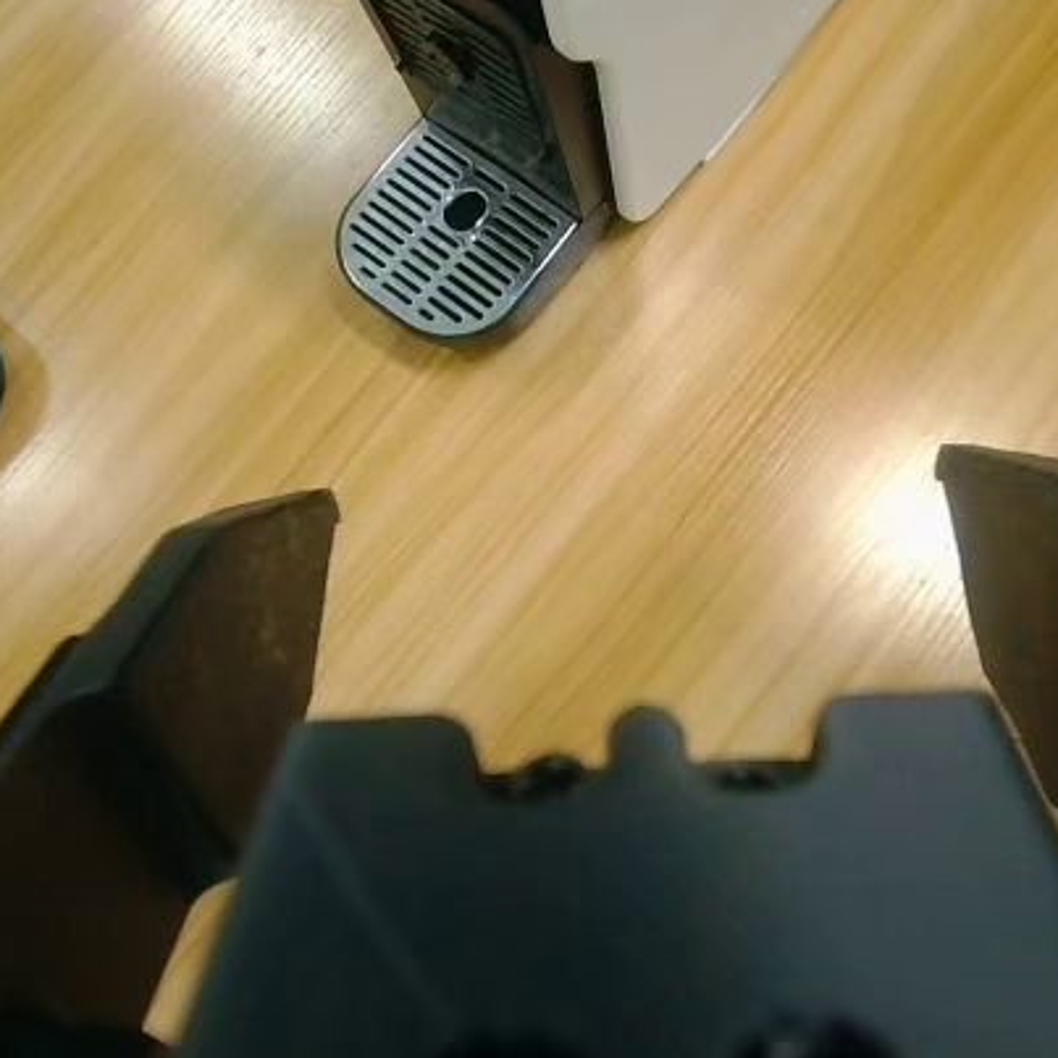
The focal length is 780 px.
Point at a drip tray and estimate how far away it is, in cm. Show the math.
Position in the image: (444, 240)
Endpoints: (364, 186), (528, 295)
Size in the image = sqrt((528 - 364)^2 + (295 - 186)^2) = 197 px
Real size: about 8.3 cm
Depth = focal length * real size / size in the image = 780 * 8.3 / 197 = 32.9 cm
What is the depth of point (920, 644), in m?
0.30
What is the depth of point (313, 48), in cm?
35.6
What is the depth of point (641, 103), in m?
0.27
